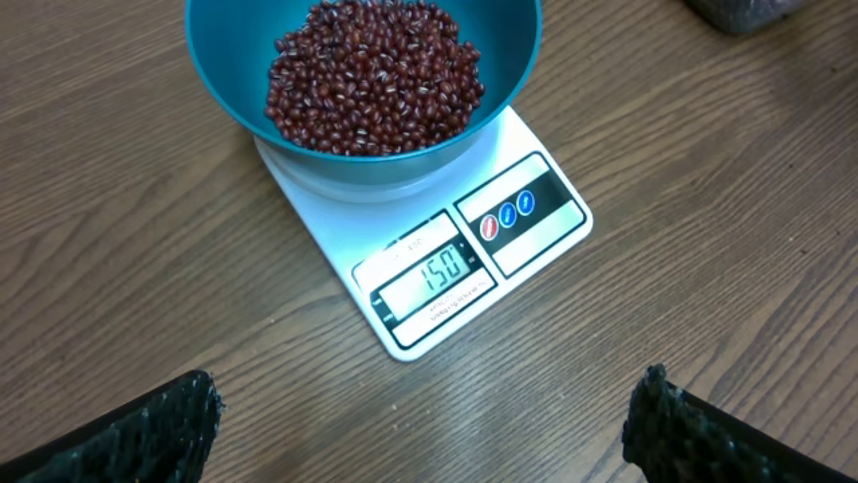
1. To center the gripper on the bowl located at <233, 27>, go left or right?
Left.
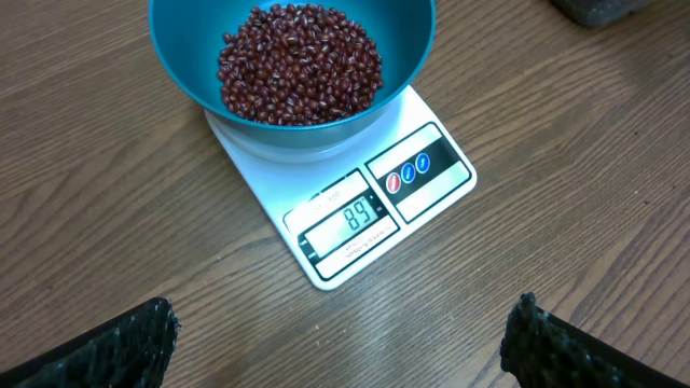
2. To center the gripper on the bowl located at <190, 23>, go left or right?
Left.
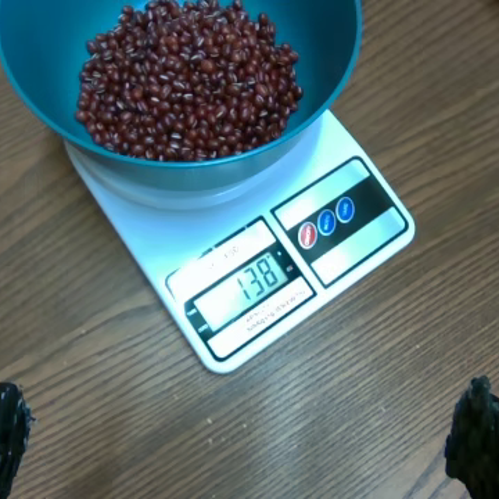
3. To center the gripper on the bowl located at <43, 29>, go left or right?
Left.
